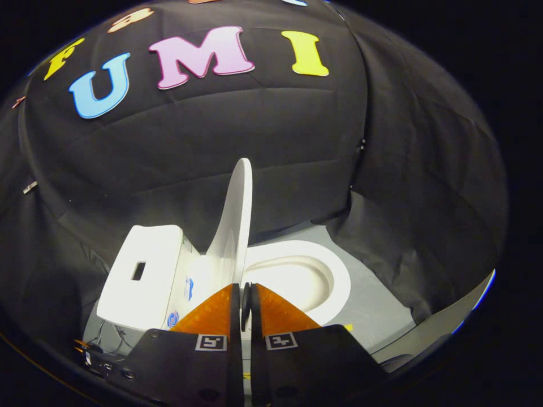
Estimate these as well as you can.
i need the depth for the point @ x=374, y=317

70.1 cm

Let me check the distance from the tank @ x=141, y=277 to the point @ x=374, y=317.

108.7 cm

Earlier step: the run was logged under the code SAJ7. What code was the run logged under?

The run was logged under the code SAJ7.

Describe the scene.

A white toilet with its lid raised stands on a grey surface in front of dark fabric. Colourful letters are fixed to the fabric, including a blue U, a pink M and a yellow I. A gripper with orange fingers is at the bottom of the view.

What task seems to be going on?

The gripper seems to be working with the toilet, perhaps moving its lid or seat.

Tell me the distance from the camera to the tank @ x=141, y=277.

32.6 cm

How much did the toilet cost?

The photo doesn't show what the toilet cost.

